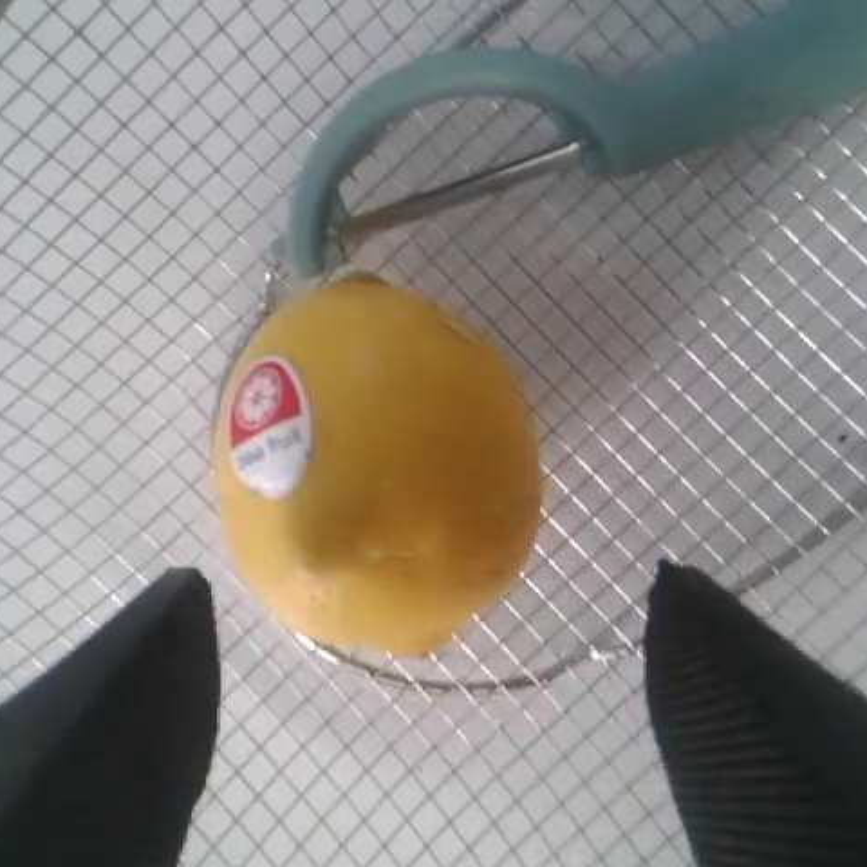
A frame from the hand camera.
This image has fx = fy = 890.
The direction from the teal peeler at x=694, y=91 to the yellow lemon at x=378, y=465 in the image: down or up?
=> down
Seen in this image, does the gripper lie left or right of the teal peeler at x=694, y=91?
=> left
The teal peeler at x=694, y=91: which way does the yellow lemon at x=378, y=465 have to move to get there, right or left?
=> right
